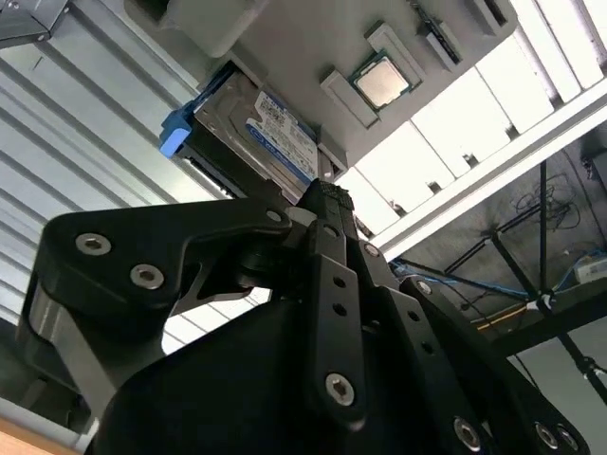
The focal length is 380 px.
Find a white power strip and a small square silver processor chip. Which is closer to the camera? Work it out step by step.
White power strip: pixel (593, 270), depth ≈ 140.6 cm
Small square silver processor chip: pixel (380, 81), depth ≈ 29.0 cm
Depths: 29.0 < 140.6
Closer: small square silver processor chip
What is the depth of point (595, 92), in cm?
30.6
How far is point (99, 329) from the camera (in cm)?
6.9
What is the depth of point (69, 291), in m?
0.068
